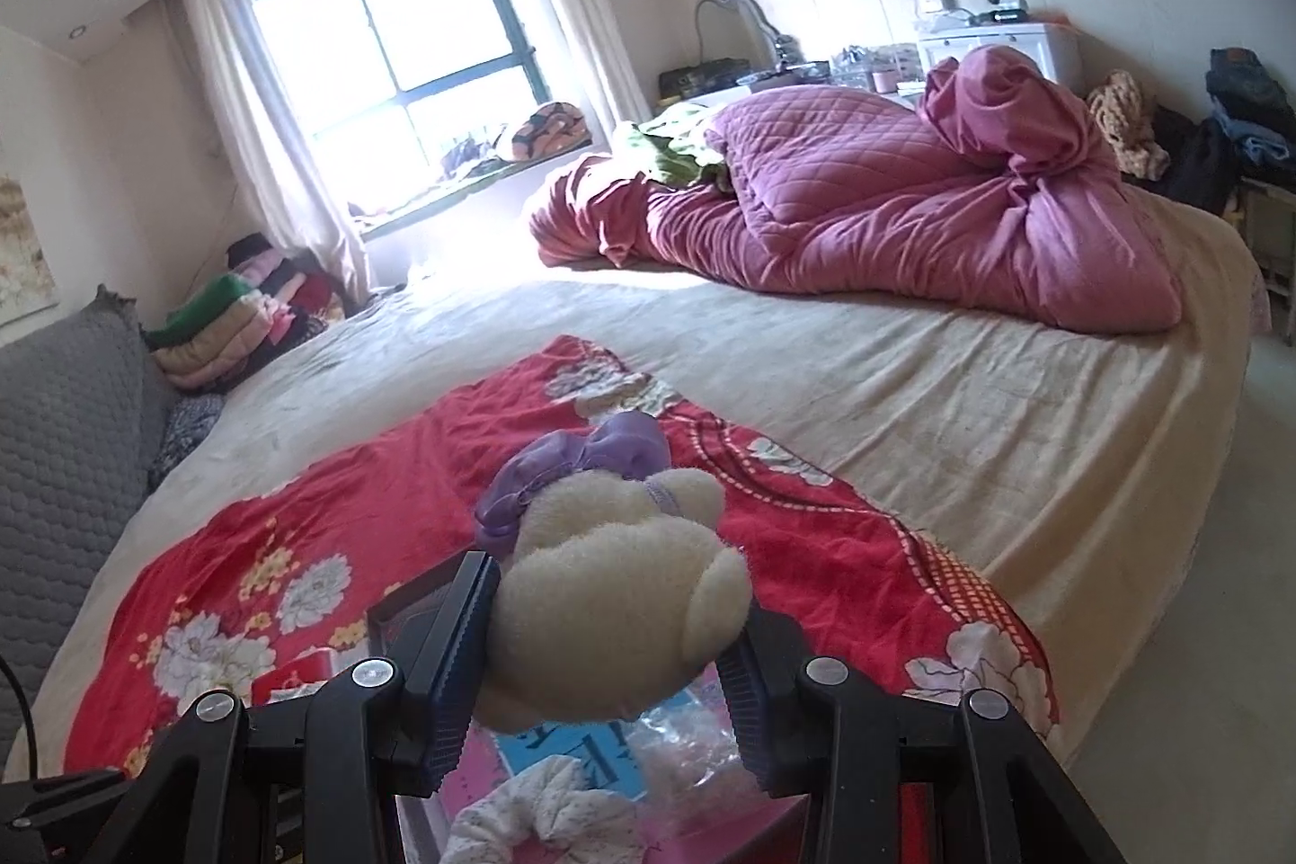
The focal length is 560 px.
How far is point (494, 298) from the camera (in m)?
1.186
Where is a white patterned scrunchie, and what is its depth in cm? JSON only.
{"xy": [541, 854], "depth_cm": 21.7}
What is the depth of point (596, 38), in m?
2.496
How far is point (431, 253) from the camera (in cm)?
278.9
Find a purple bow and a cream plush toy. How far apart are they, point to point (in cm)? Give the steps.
Purple bow: at (568, 463), depth ≈ 13.8 cm
Cream plush toy: at (616, 599), depth ≈ 9.2 cm
Offset across the image ≈ 2.3 cm
Depth offset = 13.8 - 9.2 = 4.6 cm
Distance = √(offset across the image² + depth offset²) = √(2.3² + 4.6²) = 5.1 cm
